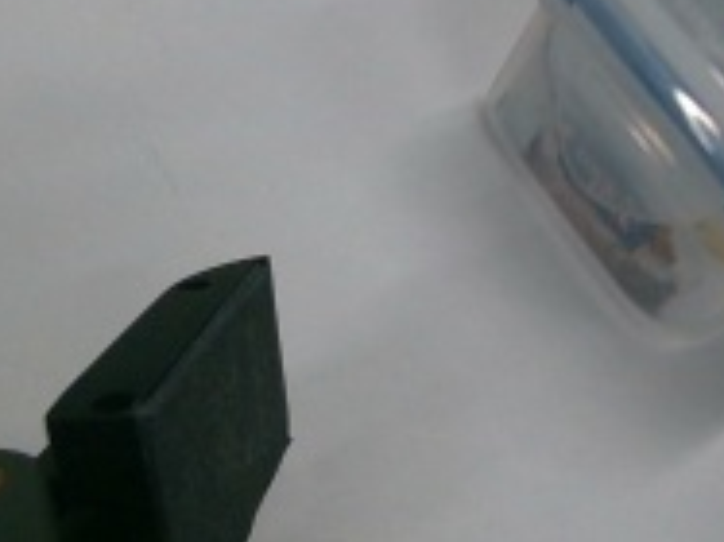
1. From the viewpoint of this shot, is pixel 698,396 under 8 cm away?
No.
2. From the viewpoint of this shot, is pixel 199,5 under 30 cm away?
Yes.
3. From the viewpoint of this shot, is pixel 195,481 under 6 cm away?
No.
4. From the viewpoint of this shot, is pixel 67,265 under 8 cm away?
No.
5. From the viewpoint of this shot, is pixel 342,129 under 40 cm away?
Yes.
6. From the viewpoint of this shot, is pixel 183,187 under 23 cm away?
Yes.
